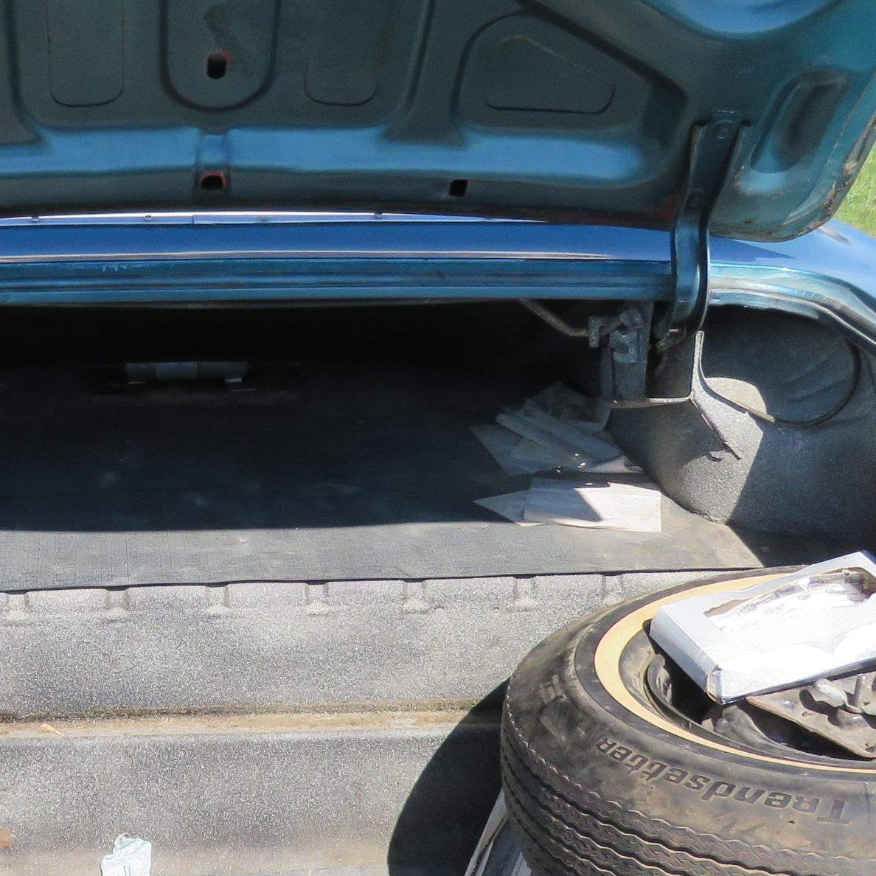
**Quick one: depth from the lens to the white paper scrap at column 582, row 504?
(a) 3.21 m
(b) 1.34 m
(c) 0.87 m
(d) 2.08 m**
(d) 2.08 m

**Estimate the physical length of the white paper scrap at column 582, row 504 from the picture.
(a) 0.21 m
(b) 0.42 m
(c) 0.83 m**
(a) 0.21 m

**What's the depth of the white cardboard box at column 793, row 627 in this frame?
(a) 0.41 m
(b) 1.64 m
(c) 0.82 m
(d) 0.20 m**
(b) 1.64 m

